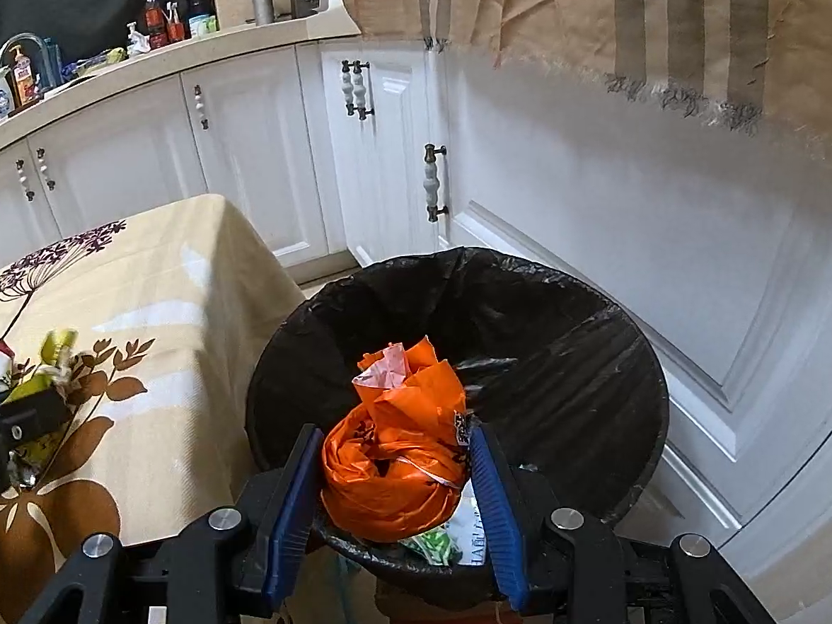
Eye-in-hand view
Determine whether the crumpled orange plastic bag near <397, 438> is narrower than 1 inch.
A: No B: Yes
A
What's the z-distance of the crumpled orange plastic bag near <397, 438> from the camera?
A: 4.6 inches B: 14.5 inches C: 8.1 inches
A
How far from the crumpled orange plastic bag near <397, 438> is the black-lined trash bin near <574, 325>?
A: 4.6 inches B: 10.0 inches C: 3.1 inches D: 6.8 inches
B
